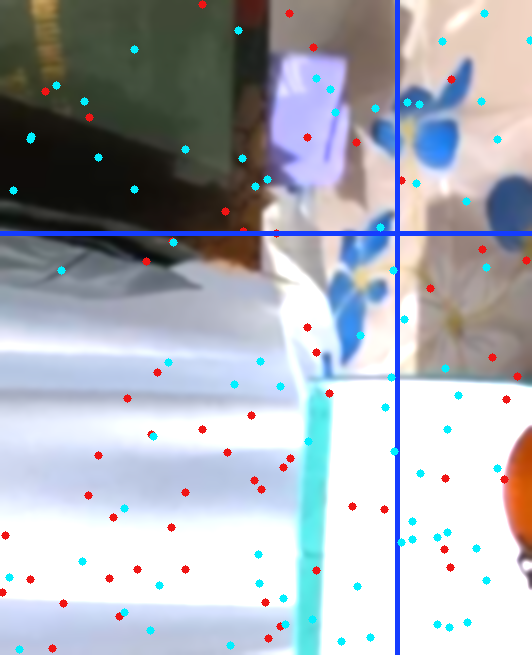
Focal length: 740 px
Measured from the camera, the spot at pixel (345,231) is 55.1 centimeters away.
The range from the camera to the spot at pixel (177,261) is 35.7 centimeters.
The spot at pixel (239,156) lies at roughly 40.2 centimeters from the camera.
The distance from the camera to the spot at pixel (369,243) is 51.3 centimeters.
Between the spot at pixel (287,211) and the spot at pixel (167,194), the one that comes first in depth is the spot at pixel (167,194).
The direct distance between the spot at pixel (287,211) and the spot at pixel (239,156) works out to 21.4 centimeters.
